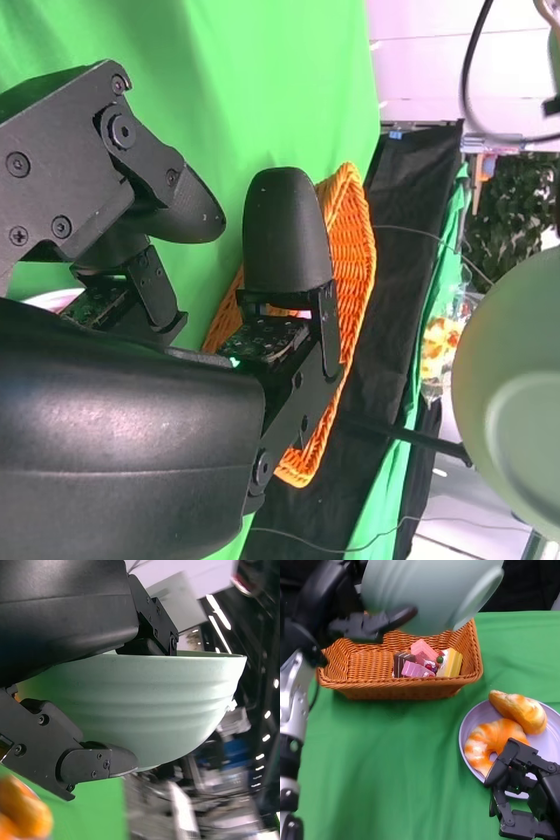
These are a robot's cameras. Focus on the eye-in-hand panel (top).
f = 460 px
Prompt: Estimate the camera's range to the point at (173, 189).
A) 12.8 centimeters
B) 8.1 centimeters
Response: A

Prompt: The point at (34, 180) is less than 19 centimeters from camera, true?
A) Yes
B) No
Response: A

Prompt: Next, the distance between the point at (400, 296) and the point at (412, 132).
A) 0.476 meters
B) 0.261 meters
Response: A

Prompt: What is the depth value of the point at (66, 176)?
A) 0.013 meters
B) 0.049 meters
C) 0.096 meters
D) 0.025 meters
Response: C

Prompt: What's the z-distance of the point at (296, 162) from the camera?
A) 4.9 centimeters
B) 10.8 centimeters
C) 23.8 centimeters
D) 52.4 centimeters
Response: D

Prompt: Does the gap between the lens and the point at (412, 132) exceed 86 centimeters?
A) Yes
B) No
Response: A

